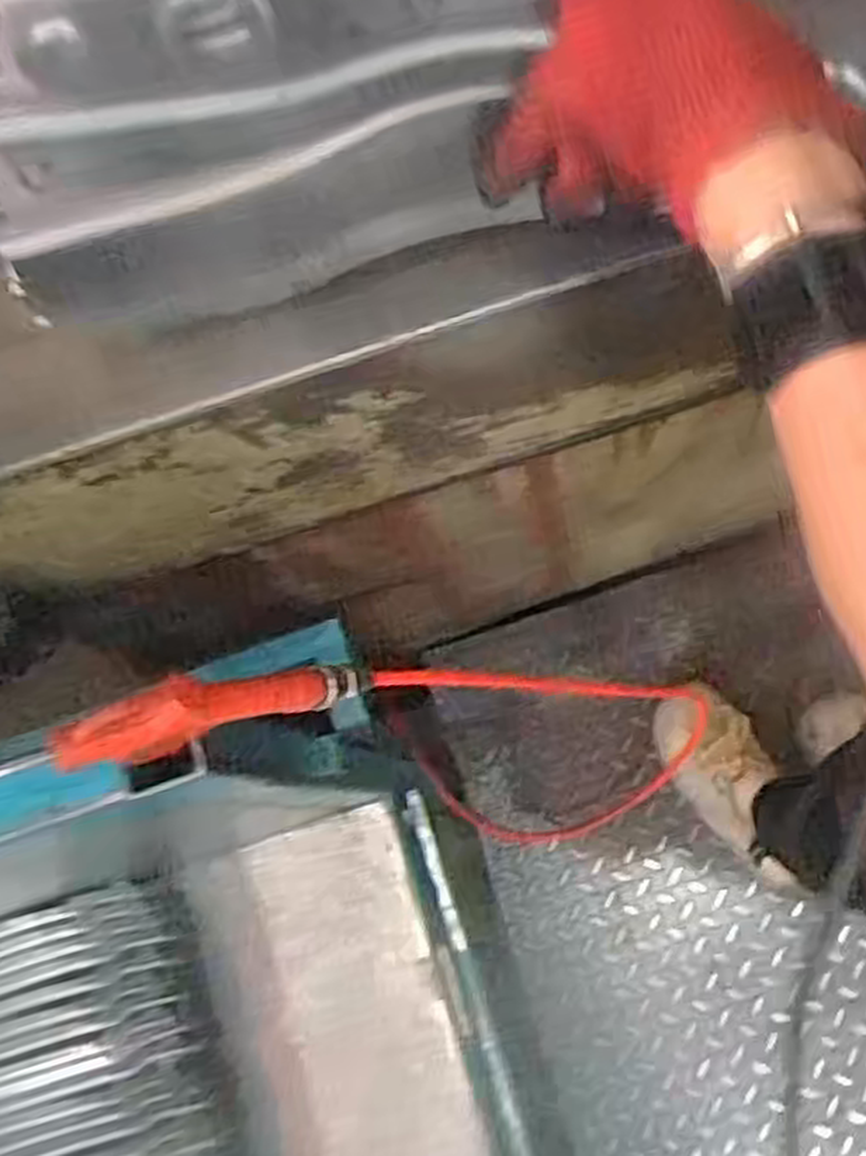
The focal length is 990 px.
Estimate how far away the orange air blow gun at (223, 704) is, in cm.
49.8
